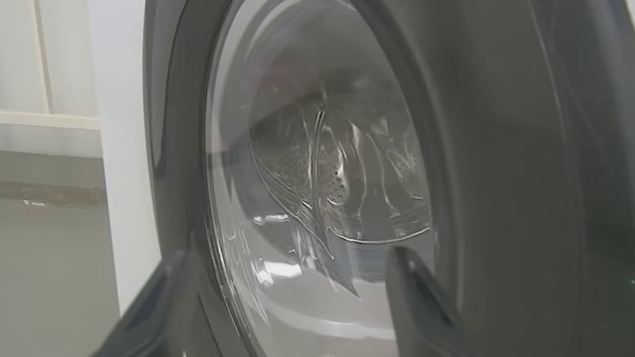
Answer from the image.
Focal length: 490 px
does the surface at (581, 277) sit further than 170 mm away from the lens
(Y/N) N
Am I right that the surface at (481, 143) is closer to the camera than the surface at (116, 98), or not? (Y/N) Y
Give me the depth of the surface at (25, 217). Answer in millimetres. 1232 mm
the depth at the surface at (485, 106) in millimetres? 128 mm
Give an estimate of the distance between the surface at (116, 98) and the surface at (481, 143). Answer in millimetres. 436 mm
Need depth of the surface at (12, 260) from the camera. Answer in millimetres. 1050 mm
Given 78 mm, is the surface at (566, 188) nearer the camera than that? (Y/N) N
